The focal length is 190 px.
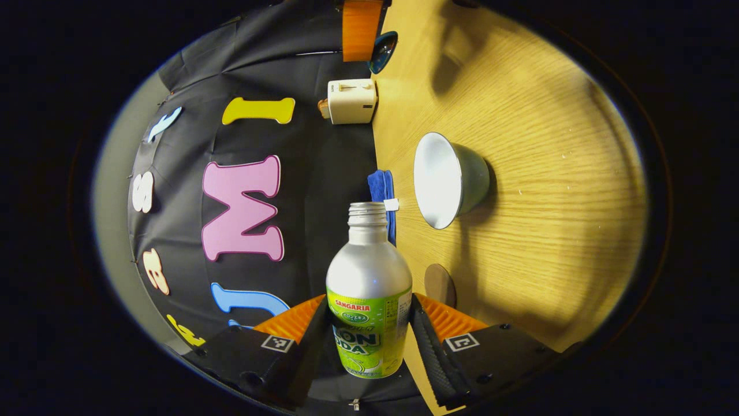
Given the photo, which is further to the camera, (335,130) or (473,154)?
(335,130)

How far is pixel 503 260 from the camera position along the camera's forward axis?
10.9 centimetres

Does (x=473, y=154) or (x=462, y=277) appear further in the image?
(x=462, y=277)

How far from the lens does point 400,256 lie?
0.122 meters

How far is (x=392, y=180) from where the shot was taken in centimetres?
45.6

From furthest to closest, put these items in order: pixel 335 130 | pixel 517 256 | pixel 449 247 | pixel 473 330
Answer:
pixel 335 130 > pixel 449 247 > pixel 517 256 > pixel 473 330

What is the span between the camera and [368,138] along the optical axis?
681mm

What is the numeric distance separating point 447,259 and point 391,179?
0.304m

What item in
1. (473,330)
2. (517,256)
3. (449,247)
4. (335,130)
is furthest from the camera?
(335,130)

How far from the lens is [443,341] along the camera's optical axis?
6.4 centimetres

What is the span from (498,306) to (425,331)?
0.077 metres

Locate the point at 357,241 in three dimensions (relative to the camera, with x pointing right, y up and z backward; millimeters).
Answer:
(-7, -23, -118)

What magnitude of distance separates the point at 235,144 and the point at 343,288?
0.771m

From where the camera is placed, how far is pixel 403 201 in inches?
14.74

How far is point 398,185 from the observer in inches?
15.93

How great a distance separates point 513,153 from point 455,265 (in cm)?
14.5

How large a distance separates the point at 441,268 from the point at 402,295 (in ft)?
0.426

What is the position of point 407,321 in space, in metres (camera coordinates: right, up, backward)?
(0.030, -0.095, -0.114)

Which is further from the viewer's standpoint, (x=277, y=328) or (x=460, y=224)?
(x=460, y=224)

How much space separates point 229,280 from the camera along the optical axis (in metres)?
0.454

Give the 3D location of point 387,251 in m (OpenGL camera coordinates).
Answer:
(0.012, -0.029, -0.115)

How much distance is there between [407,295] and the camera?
10.9 cm

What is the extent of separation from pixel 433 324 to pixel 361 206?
0.095m
